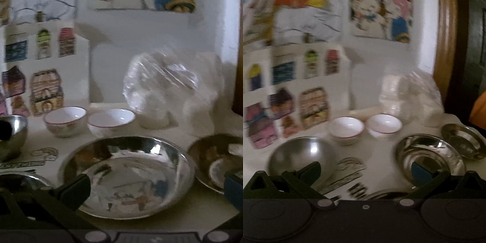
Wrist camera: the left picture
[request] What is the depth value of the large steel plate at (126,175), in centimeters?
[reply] 27.1 cm
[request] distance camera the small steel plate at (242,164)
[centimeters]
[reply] 26.4 cm
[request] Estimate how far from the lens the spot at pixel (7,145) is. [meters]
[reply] 0.297 m
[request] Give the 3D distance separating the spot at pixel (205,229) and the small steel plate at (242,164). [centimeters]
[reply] 13.5 cm
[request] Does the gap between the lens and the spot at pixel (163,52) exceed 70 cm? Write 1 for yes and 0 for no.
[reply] 0
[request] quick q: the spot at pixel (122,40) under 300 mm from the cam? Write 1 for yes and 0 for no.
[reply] 0
